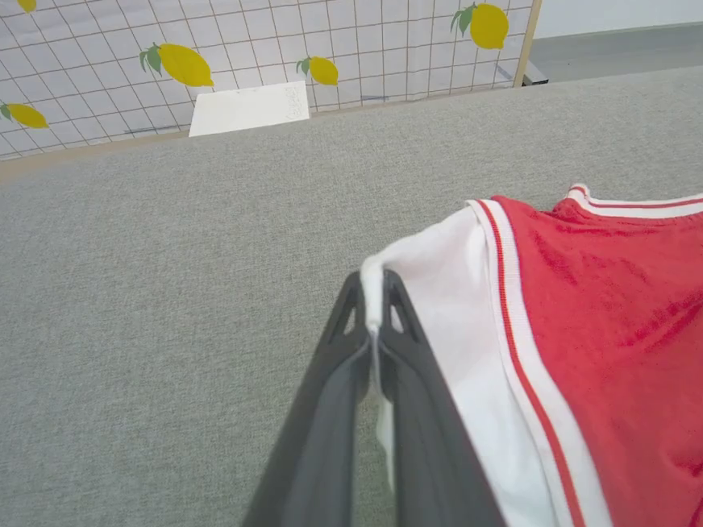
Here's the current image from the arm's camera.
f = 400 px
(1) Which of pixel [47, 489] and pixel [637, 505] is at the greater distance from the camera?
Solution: pixel [47, 489]
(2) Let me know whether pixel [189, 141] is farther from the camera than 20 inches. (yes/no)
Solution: no
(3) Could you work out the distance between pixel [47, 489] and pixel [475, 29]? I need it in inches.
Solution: 35.0 inches
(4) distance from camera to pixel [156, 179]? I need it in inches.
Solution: 11.8 inches
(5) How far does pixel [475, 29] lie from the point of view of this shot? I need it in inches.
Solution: 29.5 inches
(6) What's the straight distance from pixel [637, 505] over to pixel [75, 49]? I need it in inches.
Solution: 36.6 inches
